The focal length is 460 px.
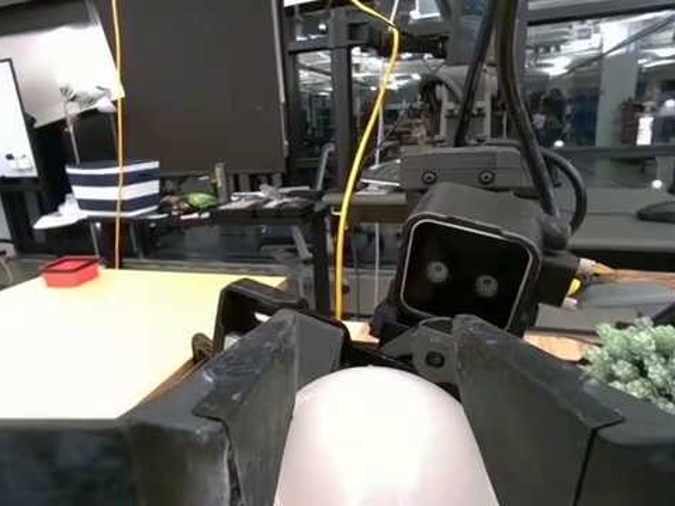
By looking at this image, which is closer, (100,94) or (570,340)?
(570,340)

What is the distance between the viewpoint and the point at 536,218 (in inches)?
6.68

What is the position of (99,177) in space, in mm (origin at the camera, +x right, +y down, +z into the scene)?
(-1082, -341, 2020)

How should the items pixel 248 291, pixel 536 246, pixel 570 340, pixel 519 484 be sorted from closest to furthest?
pixel 519 484 < pixel 536 246 < pixel 248 291 < pixel 570 340

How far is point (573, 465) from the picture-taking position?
0.061 metres

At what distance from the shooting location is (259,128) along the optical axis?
9.878 ft

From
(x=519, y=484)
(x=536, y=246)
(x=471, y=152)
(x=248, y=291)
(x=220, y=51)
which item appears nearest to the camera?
(x=519, y=484)

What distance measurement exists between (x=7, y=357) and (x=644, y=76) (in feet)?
13.187

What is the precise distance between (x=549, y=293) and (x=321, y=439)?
0.117m

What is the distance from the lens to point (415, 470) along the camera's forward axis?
8.7 cm

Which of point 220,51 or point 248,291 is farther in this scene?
point 220,51

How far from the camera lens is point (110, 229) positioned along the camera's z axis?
2.181 meters

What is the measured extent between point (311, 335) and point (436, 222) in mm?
61

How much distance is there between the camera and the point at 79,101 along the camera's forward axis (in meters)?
3.125

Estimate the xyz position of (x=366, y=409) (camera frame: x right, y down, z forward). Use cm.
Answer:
(0.6, 3.3, 9.5)

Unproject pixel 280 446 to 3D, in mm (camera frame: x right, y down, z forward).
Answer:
(-11, 38, 88)

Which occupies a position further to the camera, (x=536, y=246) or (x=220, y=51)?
(x=220, y=51)

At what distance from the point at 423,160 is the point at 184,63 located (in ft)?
10.372

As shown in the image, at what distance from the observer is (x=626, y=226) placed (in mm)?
931

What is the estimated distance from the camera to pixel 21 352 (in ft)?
2.606

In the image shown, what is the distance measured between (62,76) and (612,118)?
3.960 metres

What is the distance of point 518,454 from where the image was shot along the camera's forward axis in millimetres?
75

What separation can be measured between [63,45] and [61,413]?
3317 mm
